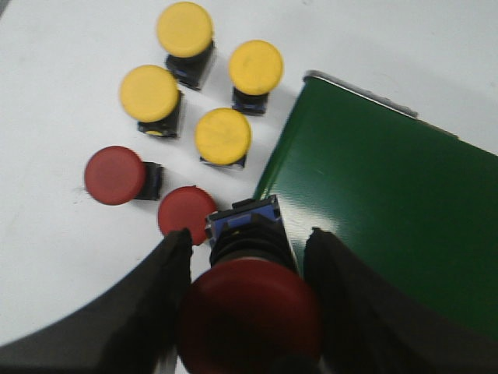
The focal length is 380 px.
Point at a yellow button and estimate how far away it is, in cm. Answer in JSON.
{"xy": [185, 23], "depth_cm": 25.7}
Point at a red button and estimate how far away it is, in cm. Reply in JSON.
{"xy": [114, 171], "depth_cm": 24.5}
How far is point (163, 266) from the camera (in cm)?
9.8
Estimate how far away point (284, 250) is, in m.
0.134
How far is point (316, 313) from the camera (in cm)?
9.8
